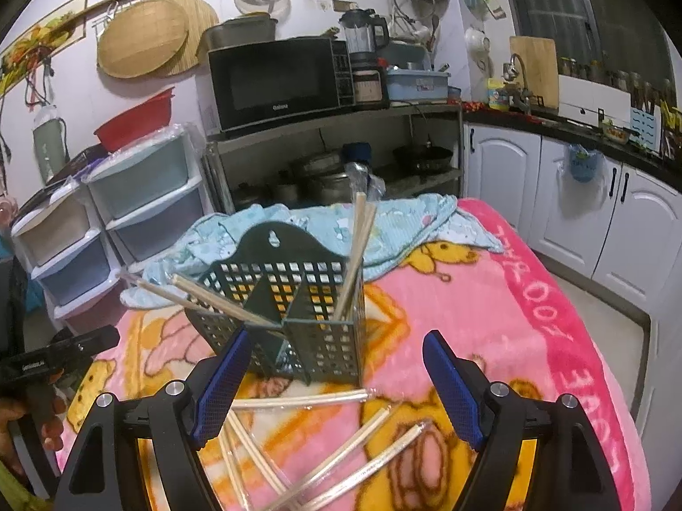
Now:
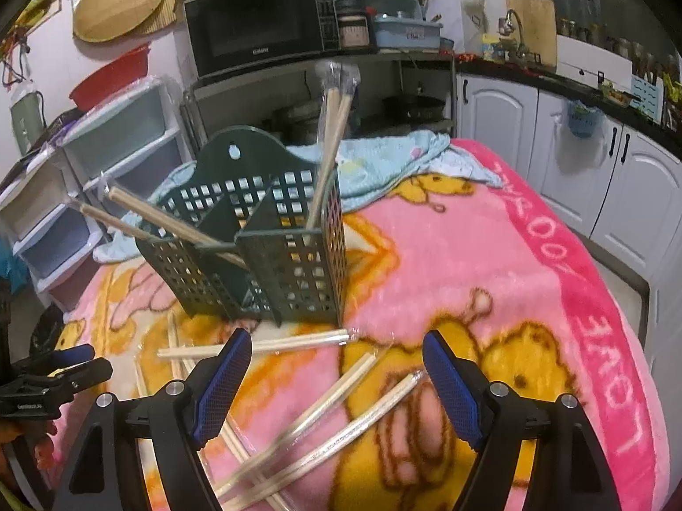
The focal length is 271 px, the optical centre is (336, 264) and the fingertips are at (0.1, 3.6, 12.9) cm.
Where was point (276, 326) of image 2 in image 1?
[306, 385]
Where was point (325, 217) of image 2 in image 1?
[355, 311]
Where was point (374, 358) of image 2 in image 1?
[388, 412]
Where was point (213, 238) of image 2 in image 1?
[257, 314]
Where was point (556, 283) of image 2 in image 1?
[543, 345]
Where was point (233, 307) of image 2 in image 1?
[270, 368]
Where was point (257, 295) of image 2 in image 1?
[289, 356]
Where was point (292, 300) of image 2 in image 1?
[321, 365]
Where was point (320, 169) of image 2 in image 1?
[349, 263]
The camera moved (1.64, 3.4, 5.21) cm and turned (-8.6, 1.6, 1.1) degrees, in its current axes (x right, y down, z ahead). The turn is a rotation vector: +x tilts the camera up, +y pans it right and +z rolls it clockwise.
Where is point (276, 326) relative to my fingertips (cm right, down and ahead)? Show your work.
Match in image 1: (306, 385)
Lens distortion: small
Corrected for the turn = (306, 385) rotated by (8.6, -1.6, -1.1) degrees = (302, 340)
Disparity in x = 302 − 276 = 26 px
Pixels from centre = 302 − 336 = -34 px
Depth = (focal length × move right − pixels from centre × move ahead) / disparity = (271 × 1.64 − (-34) × 5.21) / 26 = (444.44 − (-177.14)) / 26 = 621.58 / 26 = 23.9 cm
Right of the camera ≈ -5.5 cm
Down from the camera ≈ 5.7 cm
From the fingertips = (right, down, depth) − fingertips = (-5.5, 5.7, 23.9) − (0.1, 3.6, 12.9) = (-5.6, 2.1, 11.0) cm
Between the fingers? no
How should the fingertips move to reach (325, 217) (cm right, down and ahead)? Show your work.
Match in image 1: (355, 311)
Lens distortion: small
Corrected for the turn = (355, 311) rotated by (8.6, -1.6, -1.1) degrees = (348, 270)
Disparity in y = 270 − 217 = 53 px
Pixels from centre = 270 − 264 = 6 px
Depth = (focal length × move down − pixels from centre × move ahead) / disparity = (271 × 3.4 − 6 × 5.21) / 53 = (921.4 − 31.26) / 53 = 890.14 / 53 = 16.8 cm
Right of the camera = (x − centre x) × depth / focal length = (325 − 336) × 16.8 / 271 = -0.7 cm
Down from the camera = (y − centre y) × depth / focal length = (217 − 264) × 16.8 / 271 = -2.9 cm
From the fingertips = (right, down, depth) − fingertips = (-0.7, -2.9, 16.8) − (0.1, 3.6, 12.9) = (-0.8, -6.5, 3.9) cm
Between the fingers? no
